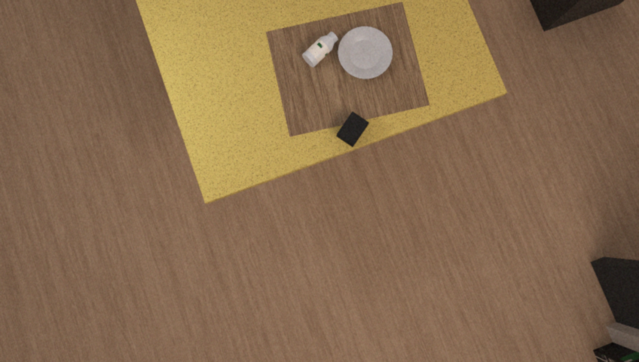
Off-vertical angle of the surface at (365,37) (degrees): 68
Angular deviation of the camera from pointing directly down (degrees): 6
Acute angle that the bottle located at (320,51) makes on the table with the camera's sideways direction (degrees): 45
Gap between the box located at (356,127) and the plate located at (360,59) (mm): 102
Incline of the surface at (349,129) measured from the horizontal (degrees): 0
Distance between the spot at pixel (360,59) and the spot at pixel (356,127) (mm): 209
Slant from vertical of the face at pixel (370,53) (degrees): 90
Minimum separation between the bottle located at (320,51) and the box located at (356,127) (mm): 167
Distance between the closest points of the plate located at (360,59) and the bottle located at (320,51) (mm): 8
